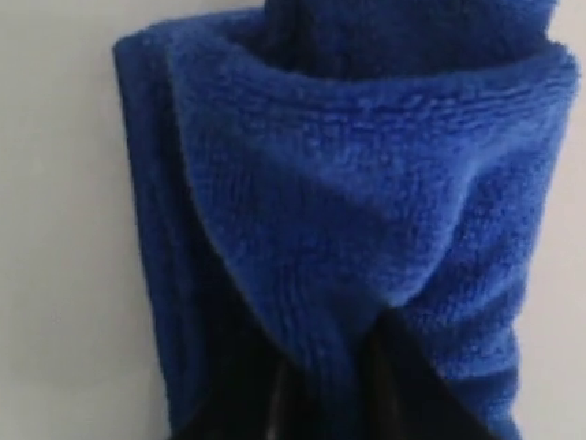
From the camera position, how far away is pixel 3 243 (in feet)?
0.47

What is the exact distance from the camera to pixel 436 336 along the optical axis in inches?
4.18

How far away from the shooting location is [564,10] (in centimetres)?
14.6

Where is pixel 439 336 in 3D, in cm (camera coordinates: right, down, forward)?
(2.3, 1.8, 10.6)

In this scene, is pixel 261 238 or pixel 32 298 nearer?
pixel 261 238

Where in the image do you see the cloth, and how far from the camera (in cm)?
(361, 163), 8.5 cm

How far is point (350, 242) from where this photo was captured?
9.0cm

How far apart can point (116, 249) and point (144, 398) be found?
0.03m

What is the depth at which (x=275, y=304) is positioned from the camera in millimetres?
92

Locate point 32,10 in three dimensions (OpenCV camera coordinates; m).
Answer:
(-0.051, -0.041, 0.135)

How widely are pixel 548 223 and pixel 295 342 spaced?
88 millimetres

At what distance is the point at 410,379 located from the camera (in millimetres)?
82

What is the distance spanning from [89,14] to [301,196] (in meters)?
0.07

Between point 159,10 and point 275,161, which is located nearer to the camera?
point 275,161

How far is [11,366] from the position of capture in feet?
0.48

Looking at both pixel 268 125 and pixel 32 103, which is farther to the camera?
pixel 32 103

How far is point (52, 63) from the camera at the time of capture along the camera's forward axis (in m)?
0.14

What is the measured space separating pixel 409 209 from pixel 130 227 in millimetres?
76
